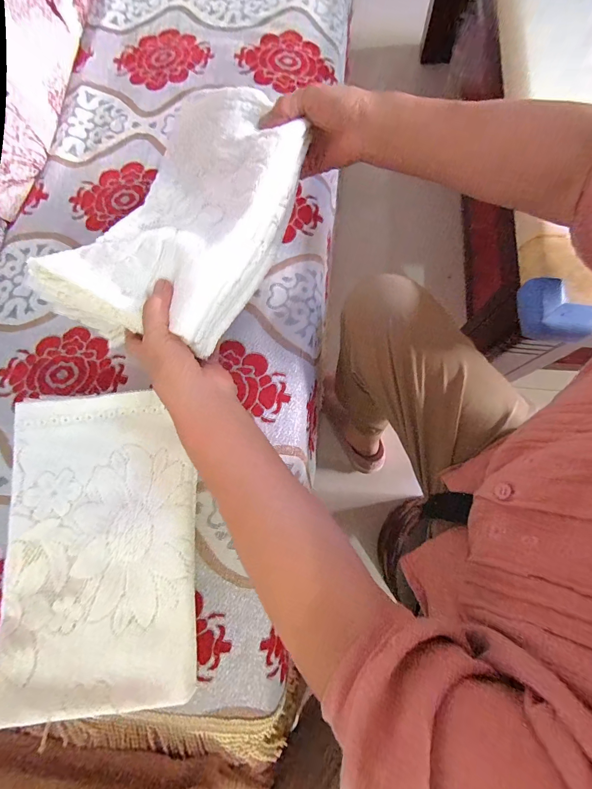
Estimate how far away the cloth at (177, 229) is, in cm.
34.9
